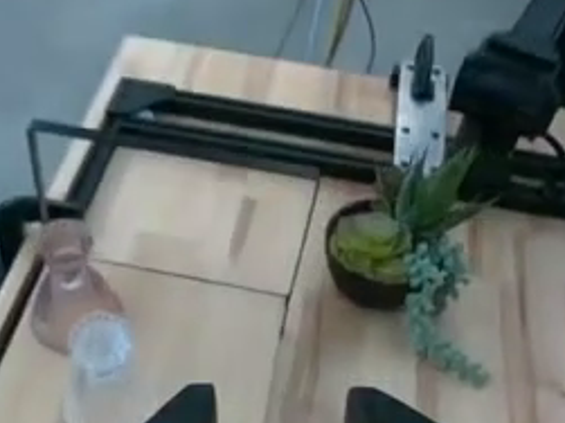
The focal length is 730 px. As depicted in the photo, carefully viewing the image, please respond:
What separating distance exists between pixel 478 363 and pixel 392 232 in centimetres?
14.2

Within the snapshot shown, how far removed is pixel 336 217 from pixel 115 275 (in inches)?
7.63

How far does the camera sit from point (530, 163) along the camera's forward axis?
76.2 centimetres

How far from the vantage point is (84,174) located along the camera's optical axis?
2.345 feet

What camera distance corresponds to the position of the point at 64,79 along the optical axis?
2228 millimetres

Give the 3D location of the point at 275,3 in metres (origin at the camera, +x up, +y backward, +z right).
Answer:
(0.725, -2.657, -0.032)

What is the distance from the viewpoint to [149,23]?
2.491 m

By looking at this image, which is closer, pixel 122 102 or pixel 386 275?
pixel 386 275

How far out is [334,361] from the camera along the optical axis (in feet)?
2.018

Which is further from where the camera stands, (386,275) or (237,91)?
(237,91)

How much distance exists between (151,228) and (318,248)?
0.521 feet

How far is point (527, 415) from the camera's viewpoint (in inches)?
23.61

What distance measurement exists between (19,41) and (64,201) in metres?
1.862

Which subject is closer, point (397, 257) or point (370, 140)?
point (397, 257)

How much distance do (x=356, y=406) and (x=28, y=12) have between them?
8.629ft

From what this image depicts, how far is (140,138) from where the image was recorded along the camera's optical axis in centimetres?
75.4

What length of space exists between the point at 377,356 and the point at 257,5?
7.168ft

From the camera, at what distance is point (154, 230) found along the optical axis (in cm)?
68.4

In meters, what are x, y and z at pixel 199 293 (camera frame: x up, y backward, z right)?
(-0.068, -0.598, -0.070)

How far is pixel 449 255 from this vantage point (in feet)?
1.995

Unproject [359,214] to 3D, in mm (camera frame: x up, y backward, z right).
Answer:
(-4, -632, 63)
